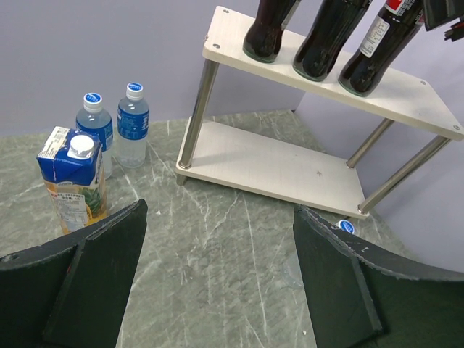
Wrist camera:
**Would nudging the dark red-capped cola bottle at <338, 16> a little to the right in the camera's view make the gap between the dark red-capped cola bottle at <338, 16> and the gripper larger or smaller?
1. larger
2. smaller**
1

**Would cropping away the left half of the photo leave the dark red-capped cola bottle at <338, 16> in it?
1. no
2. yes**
2

